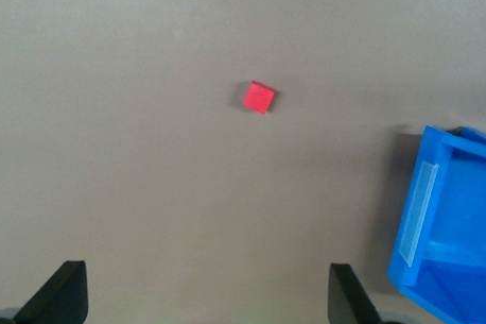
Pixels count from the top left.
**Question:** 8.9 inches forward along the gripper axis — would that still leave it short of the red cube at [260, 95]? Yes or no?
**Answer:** Yes

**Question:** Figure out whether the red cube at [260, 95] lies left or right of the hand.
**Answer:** Right

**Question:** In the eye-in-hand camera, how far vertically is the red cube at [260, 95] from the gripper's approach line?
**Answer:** Up: 3.2 inches

